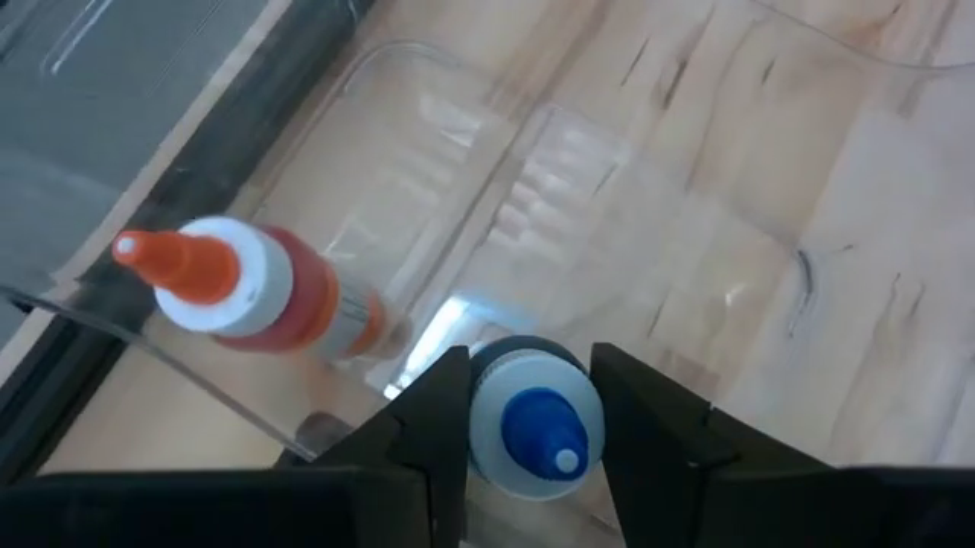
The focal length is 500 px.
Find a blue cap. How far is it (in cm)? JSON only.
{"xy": [543, 431], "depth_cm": 7.9}
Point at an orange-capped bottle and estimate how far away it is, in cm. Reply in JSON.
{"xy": [249, 286], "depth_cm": 10.8}
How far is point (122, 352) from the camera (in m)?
0.20
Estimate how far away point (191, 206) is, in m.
0.21
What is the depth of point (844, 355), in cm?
20.3
